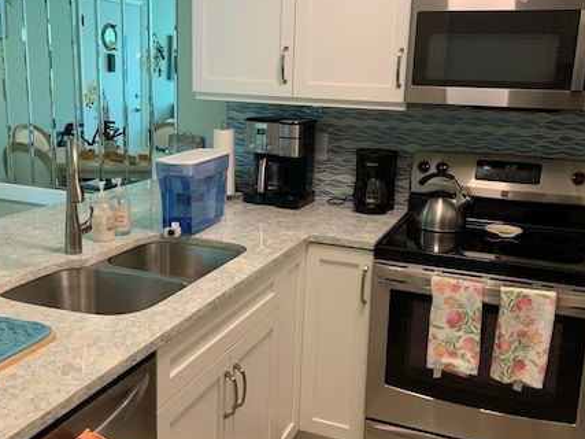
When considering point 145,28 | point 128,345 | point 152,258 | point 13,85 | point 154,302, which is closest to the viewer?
point 128,345

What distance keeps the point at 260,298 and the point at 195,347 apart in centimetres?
43

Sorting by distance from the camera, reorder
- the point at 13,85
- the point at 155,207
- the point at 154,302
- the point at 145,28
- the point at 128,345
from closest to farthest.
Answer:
the point at 128,345
the point at 154,302
the point at 155,207
the point at 145,28
the point at 13,85

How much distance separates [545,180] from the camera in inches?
97.2

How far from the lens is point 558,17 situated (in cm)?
207

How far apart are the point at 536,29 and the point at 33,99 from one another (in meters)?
3.03

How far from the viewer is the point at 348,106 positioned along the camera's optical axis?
2486 mm

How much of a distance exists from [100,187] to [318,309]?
0.89 m

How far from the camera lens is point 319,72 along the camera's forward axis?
8.11ft

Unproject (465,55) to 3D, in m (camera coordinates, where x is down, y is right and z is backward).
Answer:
(-0.56, 0.59, -2.22)

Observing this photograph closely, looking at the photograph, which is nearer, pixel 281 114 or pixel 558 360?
pixel 558 360

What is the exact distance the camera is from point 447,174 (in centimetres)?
254

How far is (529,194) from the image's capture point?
2490 millimetres

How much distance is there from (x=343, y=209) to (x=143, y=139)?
133cm

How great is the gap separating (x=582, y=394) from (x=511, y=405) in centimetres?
22

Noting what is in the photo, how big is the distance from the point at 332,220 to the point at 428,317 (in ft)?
1.81

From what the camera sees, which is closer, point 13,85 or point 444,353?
point 444,353

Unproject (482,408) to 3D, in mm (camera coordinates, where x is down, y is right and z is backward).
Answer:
(631, 638, -2198)

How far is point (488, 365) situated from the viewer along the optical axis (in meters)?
2.15

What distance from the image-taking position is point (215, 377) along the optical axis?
5.81ft

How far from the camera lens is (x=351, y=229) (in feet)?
7.87

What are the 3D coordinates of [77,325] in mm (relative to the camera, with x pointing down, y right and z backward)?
(238, -482, -1463)

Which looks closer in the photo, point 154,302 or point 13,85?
point 154,302
